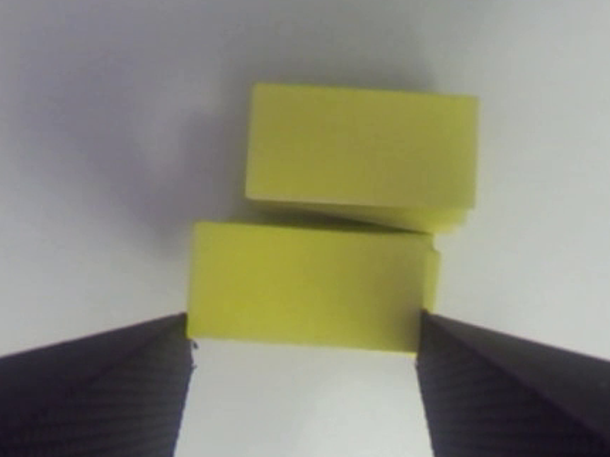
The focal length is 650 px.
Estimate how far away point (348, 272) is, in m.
0.135
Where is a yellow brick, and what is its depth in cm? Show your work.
Pixel: (358, 153)
Endpoints: (249, 150), (476, 165)
Apparent size = √((476 - 249)² + (165 - 150)²) = 227 px
Actual size ≈ 4.1 cm
Distance = focal length · actual size / apparent size = 650 · 4.1 / 227 = 11.7 cm
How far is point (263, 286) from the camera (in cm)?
13.5
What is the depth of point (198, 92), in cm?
14.0
